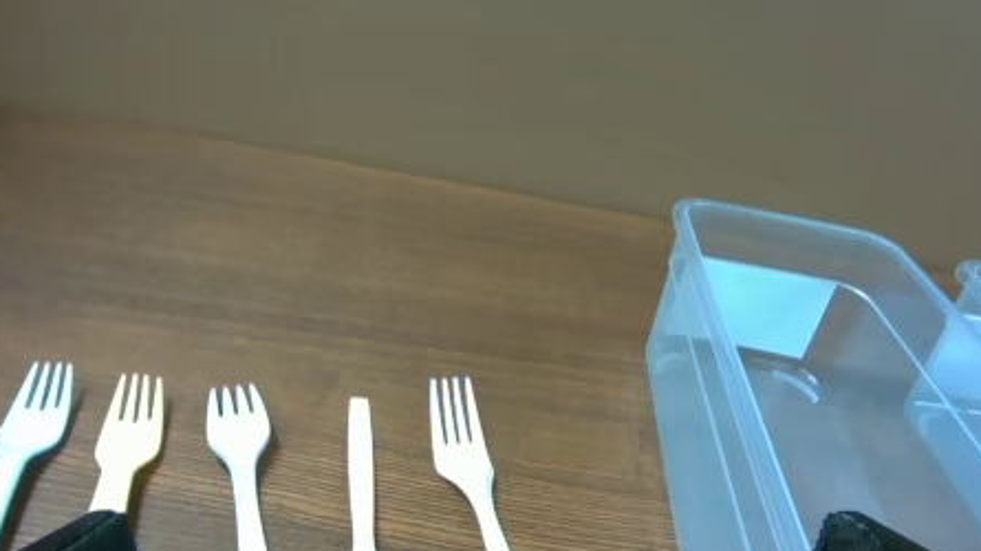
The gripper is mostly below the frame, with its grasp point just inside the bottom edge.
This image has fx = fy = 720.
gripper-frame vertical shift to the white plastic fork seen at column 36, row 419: 11.8 cm down.
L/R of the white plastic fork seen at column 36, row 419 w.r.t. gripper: Left.
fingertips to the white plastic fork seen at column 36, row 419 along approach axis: 18.8 cm.
